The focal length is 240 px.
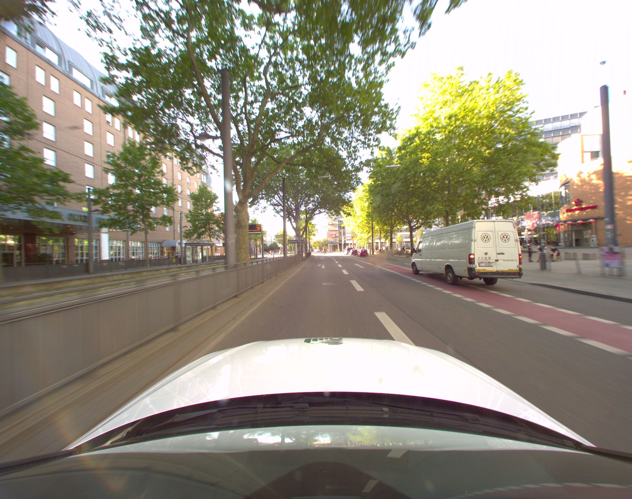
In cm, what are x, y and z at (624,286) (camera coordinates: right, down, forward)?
(1039, 131, 809)

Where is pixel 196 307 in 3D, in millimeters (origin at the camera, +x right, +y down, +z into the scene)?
(-2423, 1139, 4625)

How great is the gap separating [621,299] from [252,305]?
10.7 metres

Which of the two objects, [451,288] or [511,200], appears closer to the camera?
[451,288]

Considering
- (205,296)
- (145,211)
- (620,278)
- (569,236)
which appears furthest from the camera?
(569,236)

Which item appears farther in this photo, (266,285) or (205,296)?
(266,285)

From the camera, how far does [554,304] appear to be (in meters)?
6.49

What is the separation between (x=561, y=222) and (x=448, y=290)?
39.9m

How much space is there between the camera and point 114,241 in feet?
111

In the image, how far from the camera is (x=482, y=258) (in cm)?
834

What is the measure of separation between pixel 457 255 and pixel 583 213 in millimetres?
37148

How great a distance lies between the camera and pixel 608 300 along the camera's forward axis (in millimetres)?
6873

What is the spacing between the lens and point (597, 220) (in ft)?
99.0

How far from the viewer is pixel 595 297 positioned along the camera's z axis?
24.1ft

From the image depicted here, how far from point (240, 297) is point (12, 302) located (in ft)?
16.8

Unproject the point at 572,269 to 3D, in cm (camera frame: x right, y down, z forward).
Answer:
(1363, 113, 1278)

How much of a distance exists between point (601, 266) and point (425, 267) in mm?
7157

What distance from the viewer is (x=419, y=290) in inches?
344

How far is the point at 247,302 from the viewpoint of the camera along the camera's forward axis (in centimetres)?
657

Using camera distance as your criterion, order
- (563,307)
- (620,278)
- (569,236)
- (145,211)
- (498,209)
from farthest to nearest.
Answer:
(569,236) → (498,209) → (145,211) → (620,278) → (563,307)

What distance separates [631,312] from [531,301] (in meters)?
1.80

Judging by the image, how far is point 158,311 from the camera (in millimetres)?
3490

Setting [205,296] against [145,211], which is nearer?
[205,296]
